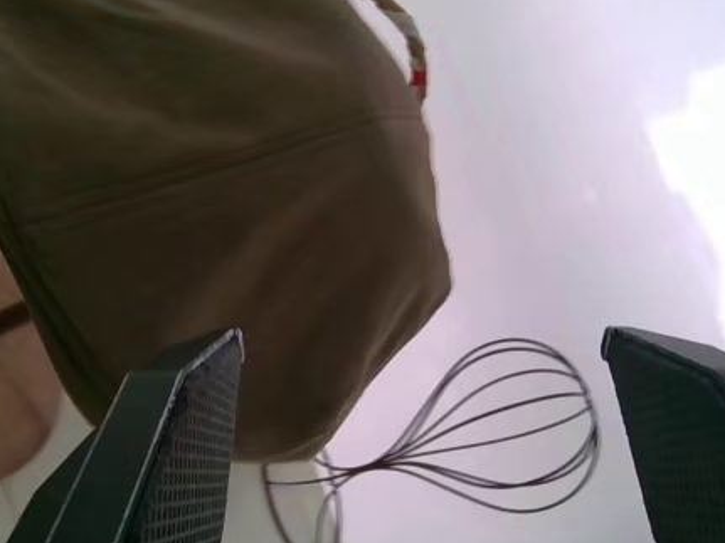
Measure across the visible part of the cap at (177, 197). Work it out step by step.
True size ≈ 13.7 cm
Endpoints: (17, 278), (406, 83)
Size in pixels = sqrt((406 - 17)^2 + (278 - 83)^2) = 435 px
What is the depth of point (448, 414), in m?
0.723
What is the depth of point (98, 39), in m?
0.186
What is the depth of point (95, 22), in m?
0.185
